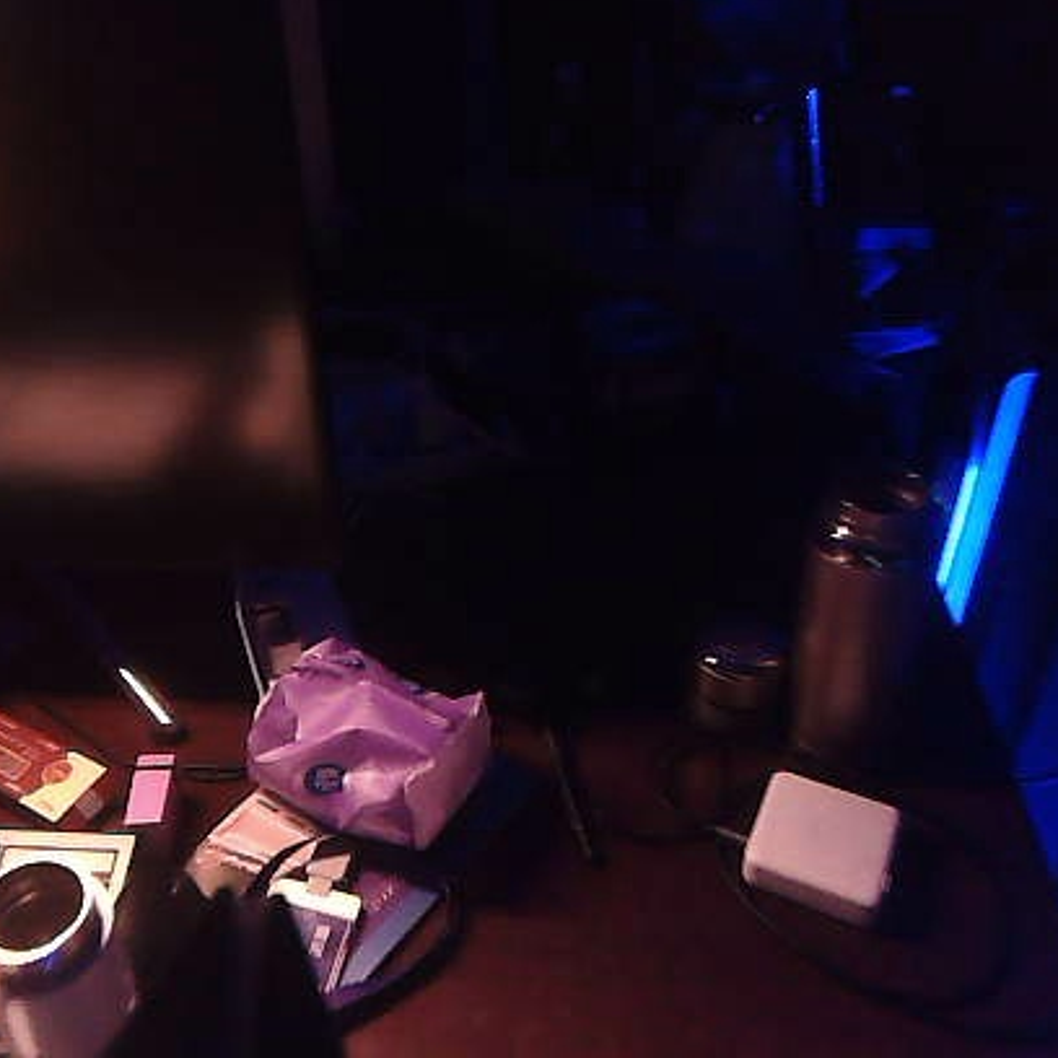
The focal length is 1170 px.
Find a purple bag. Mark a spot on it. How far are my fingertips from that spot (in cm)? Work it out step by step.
Where the fingertips would meet: pixel (249, 910), depth ~ 9.5 cm
Purple bag: pixel (361, 748), depth ~ 75.3 cm
Ahead = object depth - fingertip depth = 75.3 - 9.5 = 65.8 cm
Right of the fingertips ~ 0.8 cm
Down from the fingertips ~ 16.0 cm
Total distance = sqrt(ahead**2 + right**2 + down**2) = sqrt(65.8**2 + 0.8**2 + 16.0**2) = 67.7 cm
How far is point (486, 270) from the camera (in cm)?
123.1
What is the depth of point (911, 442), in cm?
105.8
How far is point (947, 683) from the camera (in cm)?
86.3
